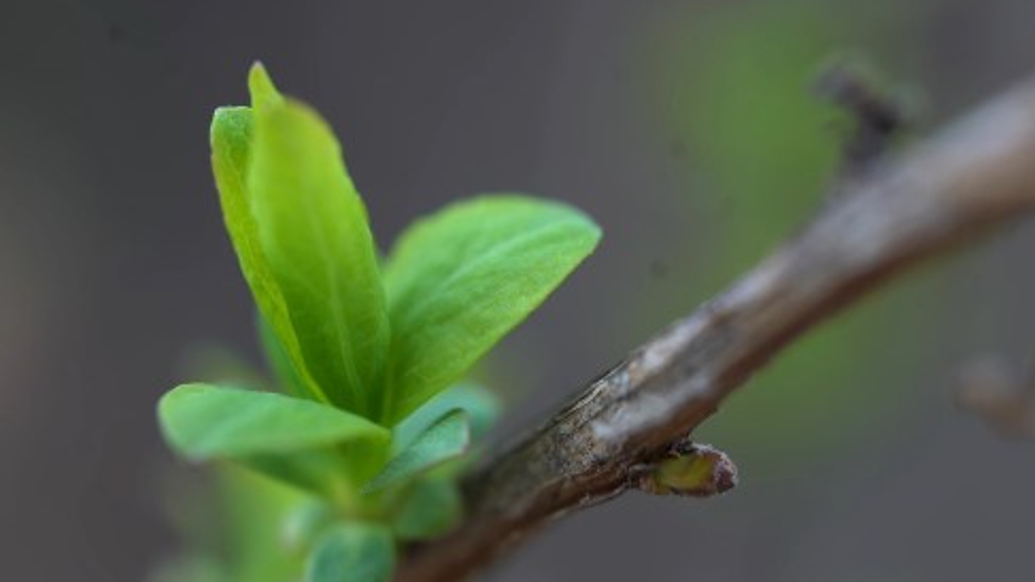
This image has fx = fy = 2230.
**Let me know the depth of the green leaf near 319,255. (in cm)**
11.7

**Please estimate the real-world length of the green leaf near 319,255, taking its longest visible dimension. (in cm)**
1.7

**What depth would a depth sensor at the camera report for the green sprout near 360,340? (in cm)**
12.0

